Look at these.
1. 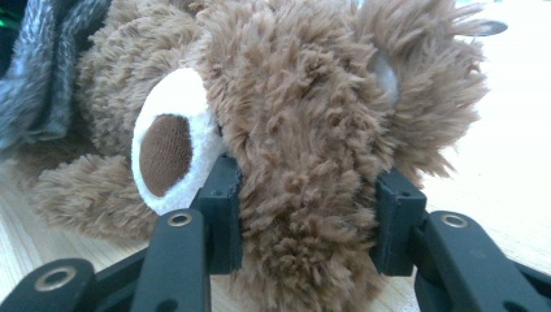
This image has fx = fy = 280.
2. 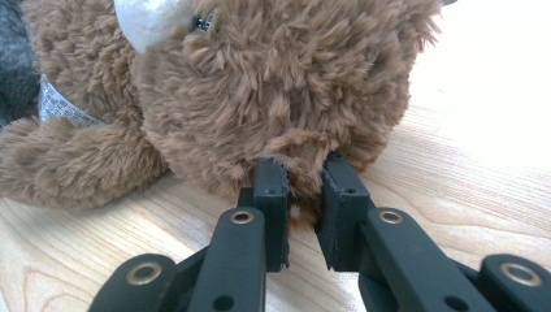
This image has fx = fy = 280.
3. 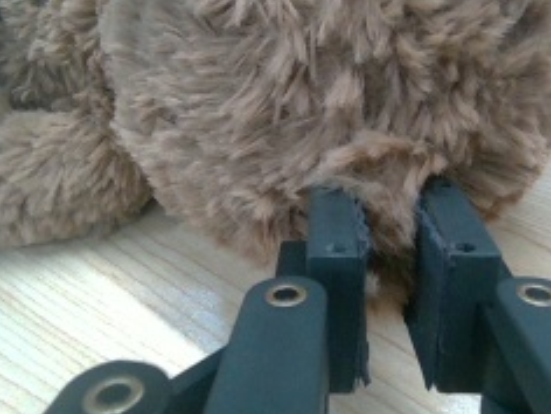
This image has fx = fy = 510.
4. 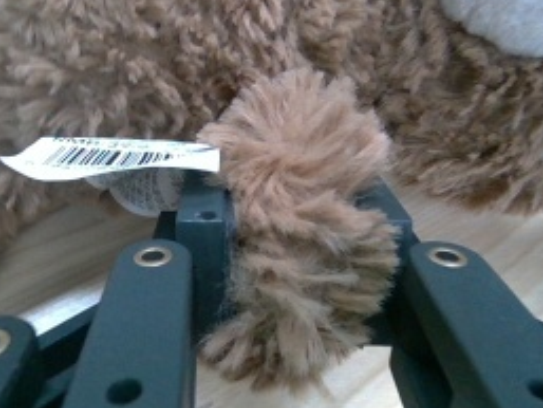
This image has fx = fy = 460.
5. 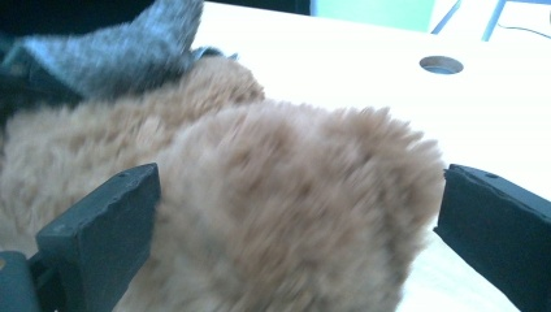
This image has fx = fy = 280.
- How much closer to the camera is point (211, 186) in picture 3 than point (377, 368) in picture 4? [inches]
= 2.8
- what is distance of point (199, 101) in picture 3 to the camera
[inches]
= 4.2
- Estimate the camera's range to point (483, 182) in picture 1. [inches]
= 6.5
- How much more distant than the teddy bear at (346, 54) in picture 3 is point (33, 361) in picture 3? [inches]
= 2.8
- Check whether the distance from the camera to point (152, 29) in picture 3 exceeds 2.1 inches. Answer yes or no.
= Yes
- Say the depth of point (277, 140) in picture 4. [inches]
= 3.8
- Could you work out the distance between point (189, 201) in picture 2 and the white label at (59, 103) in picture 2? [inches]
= 3.7
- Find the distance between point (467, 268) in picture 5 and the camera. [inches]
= 7.0
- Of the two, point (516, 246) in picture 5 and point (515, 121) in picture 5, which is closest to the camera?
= point (516, 246) in picture 5
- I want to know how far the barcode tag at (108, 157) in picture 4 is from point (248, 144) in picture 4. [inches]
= 1.3
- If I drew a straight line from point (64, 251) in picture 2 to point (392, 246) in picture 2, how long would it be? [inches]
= 6.8
